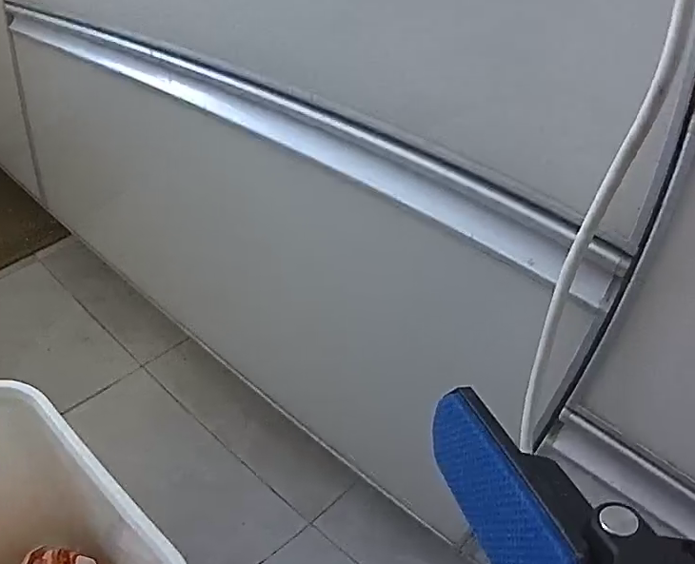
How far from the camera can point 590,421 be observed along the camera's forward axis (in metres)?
0.331

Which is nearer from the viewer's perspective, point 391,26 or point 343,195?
point 391,26

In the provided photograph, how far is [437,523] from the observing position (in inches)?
19.13

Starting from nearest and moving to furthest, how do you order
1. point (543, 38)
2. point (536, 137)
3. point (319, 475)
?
point (543, 38) < point (536, 137) < point (319, 475)

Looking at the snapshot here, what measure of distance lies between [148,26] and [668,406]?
46.4cm

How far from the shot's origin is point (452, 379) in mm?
393

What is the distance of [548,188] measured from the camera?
285 millimetres

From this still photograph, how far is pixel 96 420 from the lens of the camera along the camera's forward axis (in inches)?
24.86

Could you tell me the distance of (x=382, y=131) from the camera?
34.0 cm

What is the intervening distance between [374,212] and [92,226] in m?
0.476

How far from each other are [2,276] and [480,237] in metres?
0.762

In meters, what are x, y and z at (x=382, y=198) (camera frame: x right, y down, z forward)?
(0.022, -0.051, 0.361)

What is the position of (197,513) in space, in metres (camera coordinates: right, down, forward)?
(-0.145, 0.244, 0.566)

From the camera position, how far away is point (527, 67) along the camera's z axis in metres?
0.261

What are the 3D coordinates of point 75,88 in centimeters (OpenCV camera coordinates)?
(-28.8, -21.0, 55.9)

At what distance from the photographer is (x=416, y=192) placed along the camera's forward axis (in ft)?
1.122

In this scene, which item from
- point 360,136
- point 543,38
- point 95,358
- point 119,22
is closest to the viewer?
point 543,38

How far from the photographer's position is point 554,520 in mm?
79

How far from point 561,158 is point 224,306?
0.373m

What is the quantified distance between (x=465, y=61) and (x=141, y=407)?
0.552 m

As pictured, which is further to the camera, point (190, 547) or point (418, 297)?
point (190, 547)

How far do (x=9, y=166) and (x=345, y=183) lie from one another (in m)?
0.723
